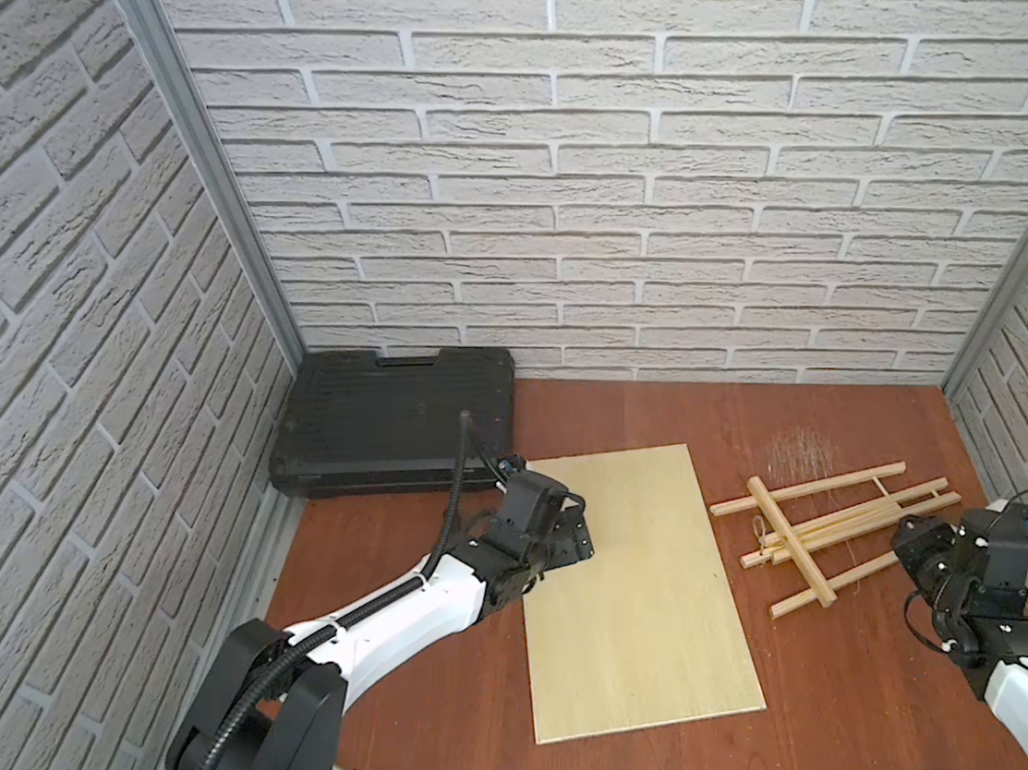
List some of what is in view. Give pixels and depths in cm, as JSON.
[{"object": "black plastic tool case", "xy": [358, 425], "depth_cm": 107.3}]
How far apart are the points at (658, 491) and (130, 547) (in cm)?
71.1
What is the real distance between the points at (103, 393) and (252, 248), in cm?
36.9
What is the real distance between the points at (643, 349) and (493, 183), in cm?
39.1
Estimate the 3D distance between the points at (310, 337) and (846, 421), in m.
0.961
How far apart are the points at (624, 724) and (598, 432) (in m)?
0.505
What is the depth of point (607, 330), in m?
1.181
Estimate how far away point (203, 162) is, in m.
0.903
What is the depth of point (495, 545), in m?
0.689
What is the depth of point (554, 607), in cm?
96.0
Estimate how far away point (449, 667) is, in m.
0.905
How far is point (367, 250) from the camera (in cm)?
105.2
